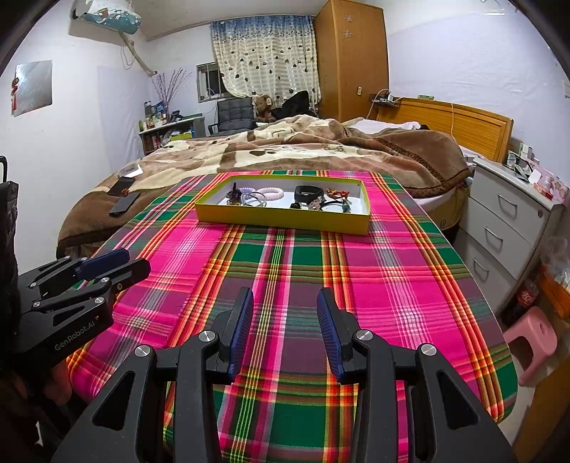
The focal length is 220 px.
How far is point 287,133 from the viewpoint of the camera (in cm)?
135.1

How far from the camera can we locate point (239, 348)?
78 millimetres

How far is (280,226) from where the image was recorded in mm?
329

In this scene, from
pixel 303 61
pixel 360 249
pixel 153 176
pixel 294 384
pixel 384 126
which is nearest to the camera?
pixel 294 384

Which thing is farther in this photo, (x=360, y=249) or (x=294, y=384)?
(x=360, y=249)

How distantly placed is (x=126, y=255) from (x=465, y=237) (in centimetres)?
106.7

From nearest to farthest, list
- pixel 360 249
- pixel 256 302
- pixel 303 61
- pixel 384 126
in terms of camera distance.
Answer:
1. pixel 256 302
2. pixel 360 249
3. pixel 384 126
4. pixel 303 61

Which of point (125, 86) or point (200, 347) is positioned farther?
point (125, 86)

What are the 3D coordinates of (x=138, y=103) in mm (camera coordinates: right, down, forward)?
(-1729, -1614, 1812)

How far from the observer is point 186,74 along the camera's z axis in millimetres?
2011

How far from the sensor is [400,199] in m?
0.404

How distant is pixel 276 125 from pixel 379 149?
2.628 ft

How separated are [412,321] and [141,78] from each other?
10.508 ft

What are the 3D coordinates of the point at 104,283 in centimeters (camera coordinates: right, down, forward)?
(-12.2, 3.0, 11.1)

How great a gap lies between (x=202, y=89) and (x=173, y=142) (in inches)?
55.59

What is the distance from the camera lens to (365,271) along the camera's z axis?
24.3 cm

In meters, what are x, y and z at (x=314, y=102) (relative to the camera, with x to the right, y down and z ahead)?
(0.386, -1.708, 2.342)

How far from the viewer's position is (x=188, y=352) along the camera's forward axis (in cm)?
6.5

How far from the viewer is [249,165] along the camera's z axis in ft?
2.715

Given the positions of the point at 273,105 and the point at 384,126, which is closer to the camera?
the point at 384,126

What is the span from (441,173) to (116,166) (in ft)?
8.155

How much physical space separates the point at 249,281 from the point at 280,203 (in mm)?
192

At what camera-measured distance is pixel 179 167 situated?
0.840 metres
